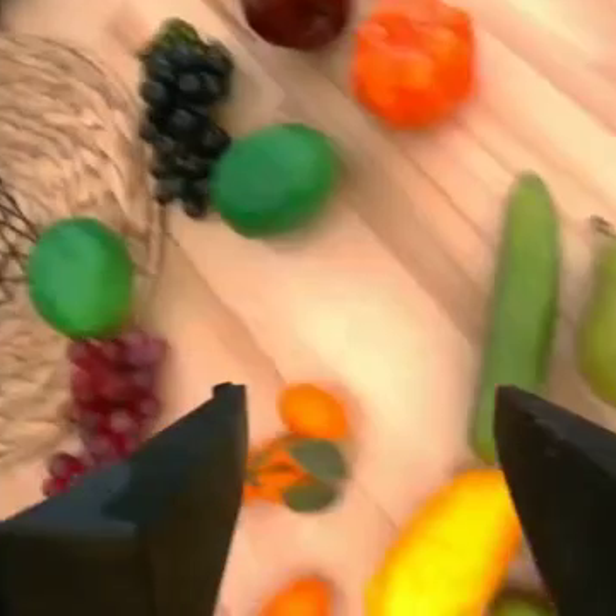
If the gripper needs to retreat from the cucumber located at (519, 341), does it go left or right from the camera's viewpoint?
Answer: left
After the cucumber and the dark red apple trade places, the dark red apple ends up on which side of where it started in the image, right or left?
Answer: right
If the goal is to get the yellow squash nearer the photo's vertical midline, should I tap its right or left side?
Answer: right
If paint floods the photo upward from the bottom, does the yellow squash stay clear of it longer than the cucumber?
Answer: no
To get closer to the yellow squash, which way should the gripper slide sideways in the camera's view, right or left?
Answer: right
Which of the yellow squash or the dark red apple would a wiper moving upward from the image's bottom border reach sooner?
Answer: the yellow squash
